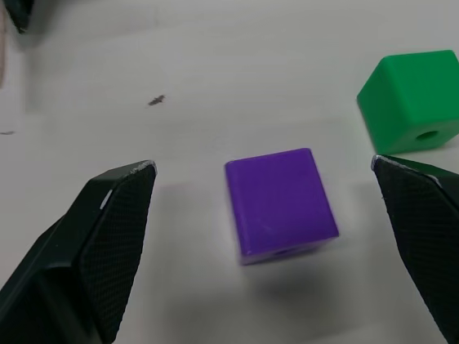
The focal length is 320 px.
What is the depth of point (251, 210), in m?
0.098
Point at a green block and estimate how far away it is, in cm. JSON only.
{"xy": [418, 111], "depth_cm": 11.5}
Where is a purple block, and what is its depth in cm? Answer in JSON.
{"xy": [281, 204], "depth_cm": 9.9}
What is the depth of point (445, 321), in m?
0.069
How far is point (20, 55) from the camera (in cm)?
15.6
